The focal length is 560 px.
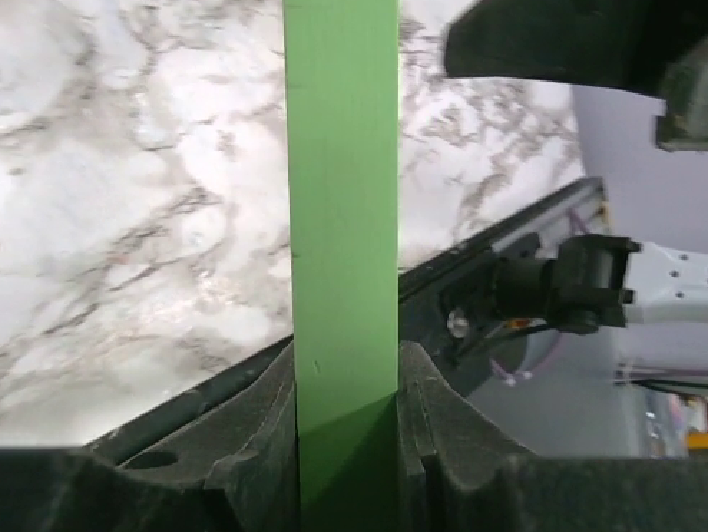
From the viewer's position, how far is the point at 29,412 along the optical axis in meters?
0.298

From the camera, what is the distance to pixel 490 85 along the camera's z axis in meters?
0.607

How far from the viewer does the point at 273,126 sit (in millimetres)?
409

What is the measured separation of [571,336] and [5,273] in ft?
2.088

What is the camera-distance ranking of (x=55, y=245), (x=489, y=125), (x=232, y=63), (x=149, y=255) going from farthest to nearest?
(x=489, y=125), (x=232, y=63), (x=149, y=255), (x=55, y=245)

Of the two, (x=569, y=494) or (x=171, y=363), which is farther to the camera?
(x=171, y=363)

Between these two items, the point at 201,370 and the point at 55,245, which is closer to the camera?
the point at 55,245

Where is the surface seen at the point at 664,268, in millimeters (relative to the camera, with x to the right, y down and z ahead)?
(264, 2, 462)

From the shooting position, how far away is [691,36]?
0.178 m

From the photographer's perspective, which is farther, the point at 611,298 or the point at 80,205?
the point at 611,298

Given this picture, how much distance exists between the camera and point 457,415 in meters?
0.091

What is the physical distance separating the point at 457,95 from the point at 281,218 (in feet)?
0.845

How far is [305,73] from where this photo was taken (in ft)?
0.313

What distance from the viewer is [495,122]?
0.613 metres

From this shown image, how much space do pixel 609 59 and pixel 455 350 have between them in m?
0.383

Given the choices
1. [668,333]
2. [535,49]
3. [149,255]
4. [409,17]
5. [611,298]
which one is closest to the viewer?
[535,49]

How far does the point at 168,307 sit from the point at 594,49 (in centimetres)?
27.4

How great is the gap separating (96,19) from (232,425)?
316 millimetres

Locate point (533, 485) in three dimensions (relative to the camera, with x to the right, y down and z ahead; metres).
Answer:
(0.011, 0.014, 0.034)

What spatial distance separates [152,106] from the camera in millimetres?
348

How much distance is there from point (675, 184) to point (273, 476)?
78.4 centimetres

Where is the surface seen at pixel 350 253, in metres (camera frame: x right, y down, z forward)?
(-0.001, -0.002, 0.101)

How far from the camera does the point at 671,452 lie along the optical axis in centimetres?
96.6
